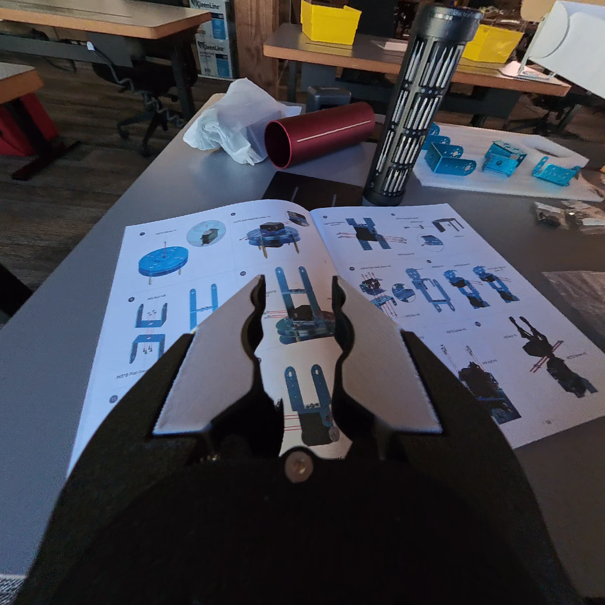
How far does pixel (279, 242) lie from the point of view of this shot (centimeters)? 25.0 centimeters
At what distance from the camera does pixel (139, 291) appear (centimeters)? 22.1 centimeters
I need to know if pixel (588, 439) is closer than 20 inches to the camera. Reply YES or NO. YES
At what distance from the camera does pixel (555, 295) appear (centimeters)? 27.2 centimeters
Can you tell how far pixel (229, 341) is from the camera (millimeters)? 88 millimeters
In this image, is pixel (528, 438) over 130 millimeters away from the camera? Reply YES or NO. YES
